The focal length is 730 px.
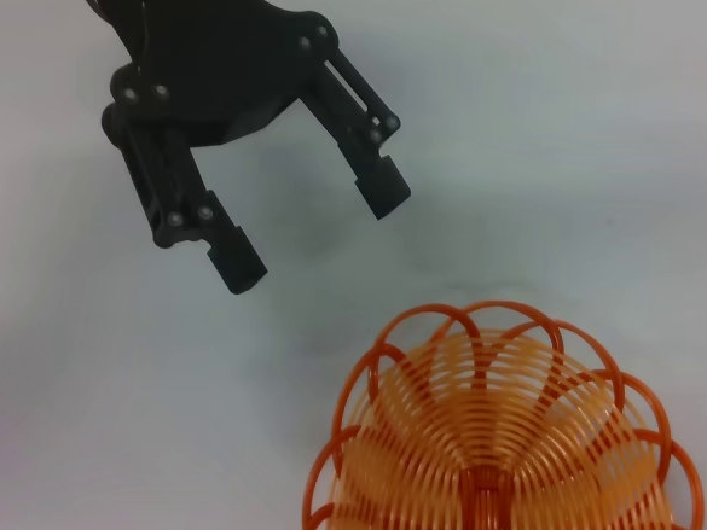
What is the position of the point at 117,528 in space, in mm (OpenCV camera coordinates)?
(-84, 95, 266)

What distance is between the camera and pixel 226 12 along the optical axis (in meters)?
0.218

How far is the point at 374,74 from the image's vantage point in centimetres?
40.1

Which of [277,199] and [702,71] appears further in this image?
[702,71]

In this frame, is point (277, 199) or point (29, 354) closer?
point (29, 354)

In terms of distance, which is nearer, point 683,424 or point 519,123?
point 683,424

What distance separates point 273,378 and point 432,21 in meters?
0.239

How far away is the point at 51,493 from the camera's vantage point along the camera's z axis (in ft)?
0.898

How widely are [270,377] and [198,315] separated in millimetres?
44

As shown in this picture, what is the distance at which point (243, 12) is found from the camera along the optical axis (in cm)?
22.0

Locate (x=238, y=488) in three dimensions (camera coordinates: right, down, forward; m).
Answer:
(-0.042, 0.083, 0.273)

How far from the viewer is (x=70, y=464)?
28.0 centimetres

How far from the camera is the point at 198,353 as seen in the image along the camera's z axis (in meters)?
0.305

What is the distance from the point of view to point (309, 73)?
23.4 cm

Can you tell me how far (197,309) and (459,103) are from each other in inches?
6.93

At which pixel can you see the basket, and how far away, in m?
[497, 438], 0.269 m

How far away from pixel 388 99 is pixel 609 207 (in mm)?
127

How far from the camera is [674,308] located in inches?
12.30
